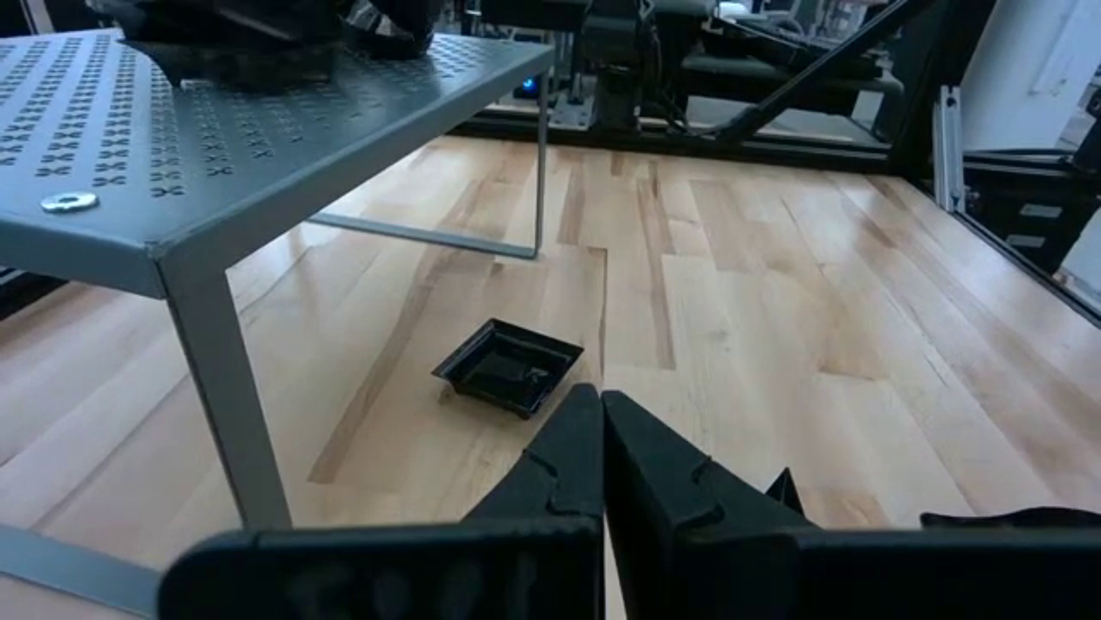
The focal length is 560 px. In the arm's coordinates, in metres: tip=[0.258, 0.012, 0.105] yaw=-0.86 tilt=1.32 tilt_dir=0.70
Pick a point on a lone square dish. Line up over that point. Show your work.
Lone square dish: at (508, 367)
Spot straight below the gripper: below the picture
Offset right in the picture ~ -0.030 m
Offset up in the picture ~ 0.169 m
Picture right, in the arm's axes = (cos(yaw), sin(yaw)) = (cos(-0.86), sin(-0.86)) = (0.652, -0.758)
Picture up, in the arm's axes = (-sin(yaw), cos(yaw)) = (0.758, 0.652)
Move = offset right * picture right + offset up * picture up = -0.030 * (0.652, -0.758) + 0.169 * (0.758, 0.652) = (0.109, 0.133) m
Target = tip + move = (0.258, 0.012) + (0.109, 0.133) = (0.367, 0.145) m
Distance to move = sqrt(0.109**2 + 0.133**2) = 0.172 m
Lined up before moving (within 0.02 m)? 0.172 >= 0.02, so no
